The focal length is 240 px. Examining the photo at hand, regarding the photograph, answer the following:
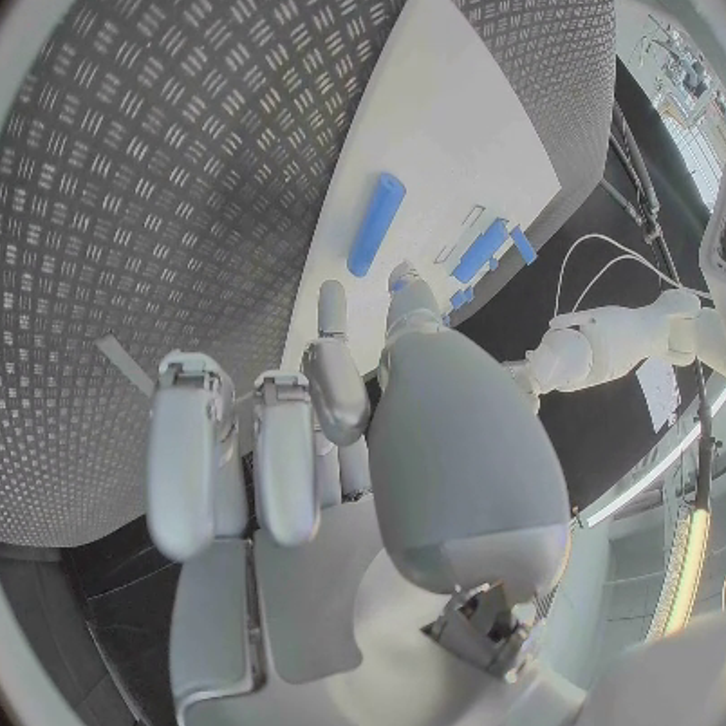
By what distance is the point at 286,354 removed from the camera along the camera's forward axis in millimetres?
208

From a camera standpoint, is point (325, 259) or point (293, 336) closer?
point (325, 259)

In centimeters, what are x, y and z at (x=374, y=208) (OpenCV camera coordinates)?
(0.5, -5.9, 10.8)

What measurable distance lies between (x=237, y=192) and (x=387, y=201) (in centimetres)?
6.5

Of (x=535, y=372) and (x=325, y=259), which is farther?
(x=535, y=372)

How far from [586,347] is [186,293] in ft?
1.595

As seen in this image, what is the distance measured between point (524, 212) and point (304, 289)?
29.3 centimetres

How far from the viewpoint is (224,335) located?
14.0cm

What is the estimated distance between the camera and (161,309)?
0.094 meters

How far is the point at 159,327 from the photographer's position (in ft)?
0.330

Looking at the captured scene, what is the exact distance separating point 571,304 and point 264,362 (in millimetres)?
915

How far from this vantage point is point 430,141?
0.334ft

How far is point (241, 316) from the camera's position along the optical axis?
0.138m

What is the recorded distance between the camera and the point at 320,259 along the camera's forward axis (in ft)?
0.442

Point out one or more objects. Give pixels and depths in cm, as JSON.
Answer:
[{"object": "peg", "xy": [374, 223], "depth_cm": 11.3}]

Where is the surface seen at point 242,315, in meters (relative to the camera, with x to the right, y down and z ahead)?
(-0.072, -0.023, 0.137)

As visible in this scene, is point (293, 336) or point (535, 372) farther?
point (535, 372)

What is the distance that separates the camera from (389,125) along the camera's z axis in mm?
85
